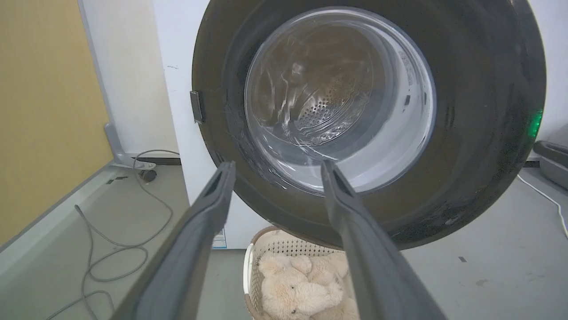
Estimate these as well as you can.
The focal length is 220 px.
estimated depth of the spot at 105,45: 863 millimeters.
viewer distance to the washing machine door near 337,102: 493 millimeters.
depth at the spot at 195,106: 411 millimeters.
